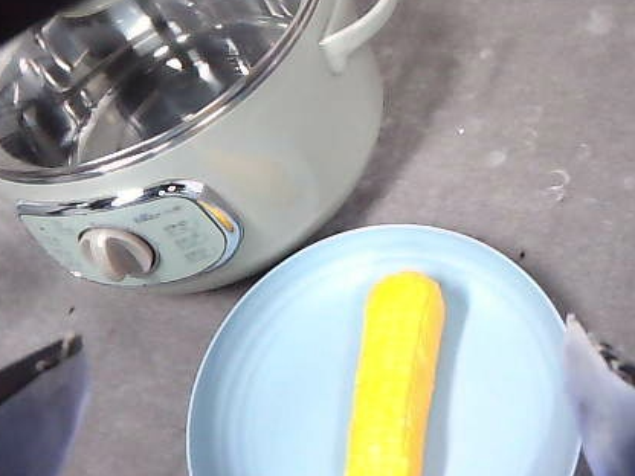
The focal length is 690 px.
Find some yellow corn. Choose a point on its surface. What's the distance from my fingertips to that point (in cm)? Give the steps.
Where the fingertips would meet: at (330, 353), depth ≈ 13.4 cm
Yellow corn: at (405, 305), depth ≈ 34.6 cm
Ahead = object depth - fingertip depth = 34.6 - 13.4 = 21.2 cm
Right of the fingertips ≈ 3.7 cm
Down from the fingertips ≈ 1.7 cm
Total distance = √(ahead² + right² + down²) = √(21.2² + 3.7² + 1.7²) = 21.6 cm
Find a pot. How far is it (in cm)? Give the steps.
Location: (249, 135)
Edges: (72, 8), (347, 198)
Size in pixels = √((347 - 72)² + (198 - 8)²) = 334 px
Real size ≈ 18.4 cm
Depth = focal length × real size / size in pixels = 690 × 18.4 / 334 = 38.0 cm
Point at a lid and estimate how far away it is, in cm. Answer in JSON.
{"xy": [141, 63], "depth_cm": 49.8}
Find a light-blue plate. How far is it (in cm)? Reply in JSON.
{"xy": [273, 389], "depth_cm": 38.1}
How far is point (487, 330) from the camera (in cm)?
36.4
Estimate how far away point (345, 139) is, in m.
0.401
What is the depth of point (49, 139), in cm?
45.0
